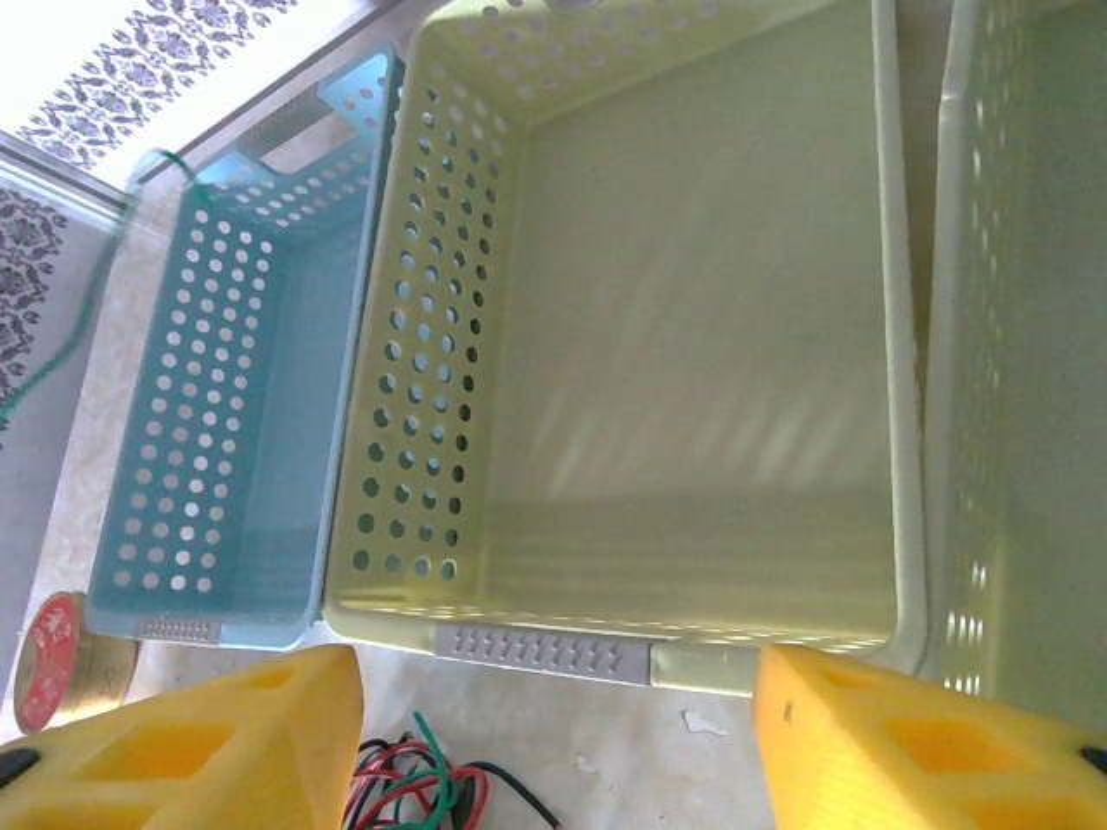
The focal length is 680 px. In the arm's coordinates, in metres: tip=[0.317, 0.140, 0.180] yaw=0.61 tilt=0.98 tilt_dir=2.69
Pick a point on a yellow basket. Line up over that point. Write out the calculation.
Yellow basket: at (632, 457)
Going straight down, the gripper lands at: (856, 674)
Offset right in the image ≈ -0.077 m
Offset up in the image ≈ 0.088 m
Image right, in the arm's axes = (cos(yaw), sin(yaw)) = (cos(0.61), sin(0.61)) = (0.820, 0.573)
Image up, in the arm's axes = (-sin(yaw), cos(yaw)) = (-0.573, 0.820)
Move = offset right × image right + offset up × image up = -0.077 × (0.820, 0.573) + 0.088 × (-0.573, 0.820) = (-0.114, 0.028) m
New position = tip + move = (0.317, 0.140) + (-0.114, 0.028) = (0.203, 0.168) m
Distance to move = √((-0.114)² + 0.028²) = 0.117 m
Lined up before moving (within 0.02 m)? 0.117 ≥ 0.02, so no
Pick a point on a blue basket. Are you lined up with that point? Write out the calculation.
Blue basket: at (217, 523)
Going straight down, the gripper lands at: (856, 674)
Offset right in the image ≈ -0.366 m
Offset up in the image ≈ 0.092 m
Image right, in the arm's axes = (cos(yaw), sin(yaw)) = (cos(0.61), sin(0.61)) = (0.820, 0.573)
Image up, in the arm's axes = (-sin(yaw), cos(yaw)) = (-0.573, 0.820)
Move = offset right × image right + offset up × image up = -0.366 × (0.820, 0.573) + 0.092 × (-0.573, 0.820) = (-0.353, -0.134) m
New position = tip + move = (0.317, 0.140) + (-0.353, -0.134) = (-0.036, 0.006) m
Distance to move = √((-0.353)² + (-0.134)²) = 0.378 m
Lined up (within 0.02 m)? 0.378 ≥ 0.02, so no
